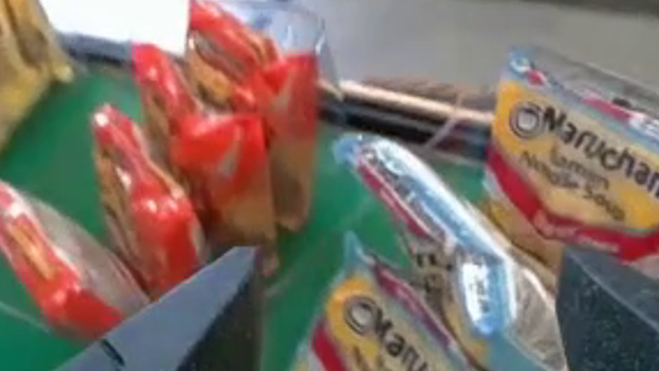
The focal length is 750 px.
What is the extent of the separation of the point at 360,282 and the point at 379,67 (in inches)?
64.79

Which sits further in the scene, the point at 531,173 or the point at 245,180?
the point at 245,180

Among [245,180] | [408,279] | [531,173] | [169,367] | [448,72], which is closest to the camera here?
[169,367]

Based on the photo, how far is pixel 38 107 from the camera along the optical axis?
697mm

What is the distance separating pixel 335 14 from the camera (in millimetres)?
2167

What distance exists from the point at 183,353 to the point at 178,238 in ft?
1.15

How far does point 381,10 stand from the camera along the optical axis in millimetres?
2118

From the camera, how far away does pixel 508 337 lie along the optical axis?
0.29 meters

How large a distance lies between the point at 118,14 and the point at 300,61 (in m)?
2.20

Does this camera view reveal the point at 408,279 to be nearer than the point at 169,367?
No

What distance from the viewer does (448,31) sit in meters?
1.97

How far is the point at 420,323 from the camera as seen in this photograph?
0.34m

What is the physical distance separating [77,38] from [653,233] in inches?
22.79

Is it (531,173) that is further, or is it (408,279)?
(531,173)

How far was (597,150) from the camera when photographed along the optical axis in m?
0.38

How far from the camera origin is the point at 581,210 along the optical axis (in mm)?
391

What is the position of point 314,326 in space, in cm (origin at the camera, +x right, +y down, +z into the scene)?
(-0.7, 7.1, 38.4)

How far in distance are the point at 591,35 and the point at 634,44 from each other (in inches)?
4.28

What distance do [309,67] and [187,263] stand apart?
153 millimetres

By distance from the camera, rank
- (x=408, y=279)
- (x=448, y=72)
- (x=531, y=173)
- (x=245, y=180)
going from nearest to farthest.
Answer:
(x=408, y=279) < (x=531, y=173) < (x=245, y=180) < (x=448, y=72)

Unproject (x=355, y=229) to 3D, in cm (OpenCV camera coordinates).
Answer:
(1.8, 2.9, 49.6)

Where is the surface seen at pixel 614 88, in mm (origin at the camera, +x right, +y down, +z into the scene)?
(151, -51, 389)

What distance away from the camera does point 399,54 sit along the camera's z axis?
1.97 m
